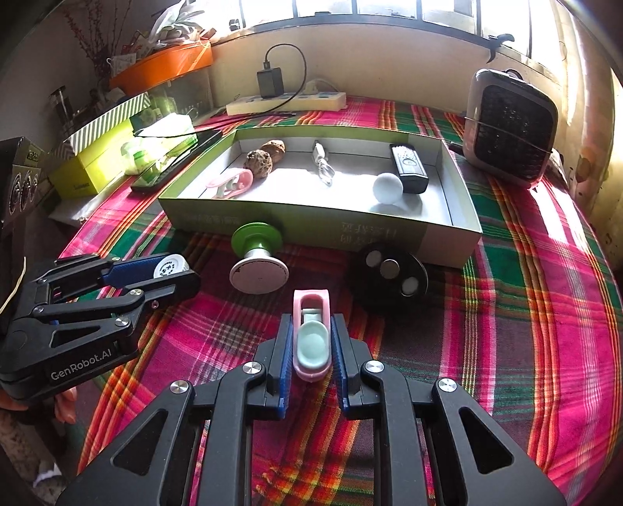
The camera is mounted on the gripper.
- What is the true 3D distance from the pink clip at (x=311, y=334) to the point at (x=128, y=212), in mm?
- 284 millimetres
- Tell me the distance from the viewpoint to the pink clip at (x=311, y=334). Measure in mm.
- 106 millimetres
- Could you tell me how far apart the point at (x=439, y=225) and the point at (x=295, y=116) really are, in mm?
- 358 millimetres
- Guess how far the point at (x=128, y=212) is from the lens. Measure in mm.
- 238 millimetres
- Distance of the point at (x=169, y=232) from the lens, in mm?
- 199 millimetres
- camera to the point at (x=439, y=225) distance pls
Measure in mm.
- 122 millimetres
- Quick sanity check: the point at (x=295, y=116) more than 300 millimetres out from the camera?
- yep
